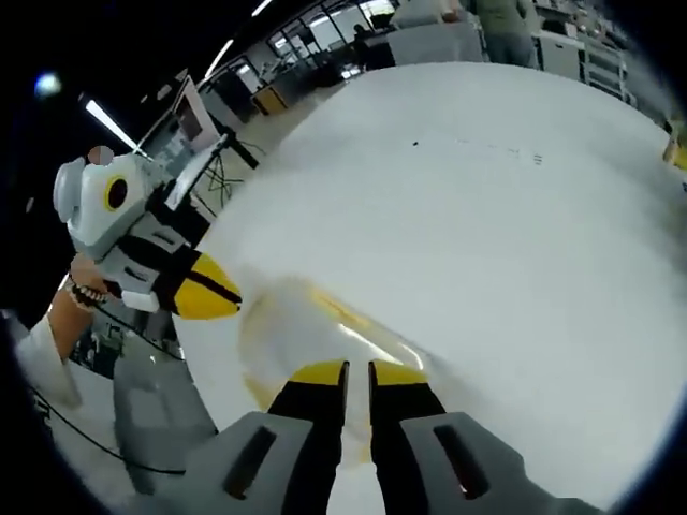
point (336, 258) compared to point (479, 276), nearer: Point (479, 276)
measured depth of point (292, 77): 361.2 centimeters
measured depth of point (228, 287): 16.4 centimeters
point (293, 167) or point (273, 304) nearer camera: Point (273, 304)
viewer distance to point (302, 302): 29.1 centimeters
distance from point (302, 302) to point (293, 167): 35.6 centimeters
